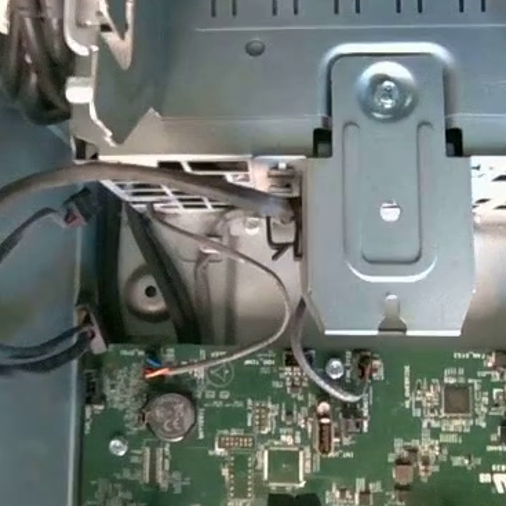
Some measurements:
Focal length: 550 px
<question>Guess the length of the metal bracket at (x=386, y=201).</question>
<answer>Looks like 8.3 centimeters.</answer>
<question>Distance between the green motherboard at (x=457, y=454) and the metal bracket at (x=386, y=201) please</question>
<answer>About 13.2 centimeters, straight-line.</answer>
<question>Let's figure out how wide the metal bracket at (x=386, y=201) is.</question>
<answer>It measures about 4.9 centimeters.</answer>
<question>Identify whichever of the green motherboard and the metal bracket at (x=386, y=201) lies farther from the camera.</question>
<answer>The green motherboard is deeper.</answer>
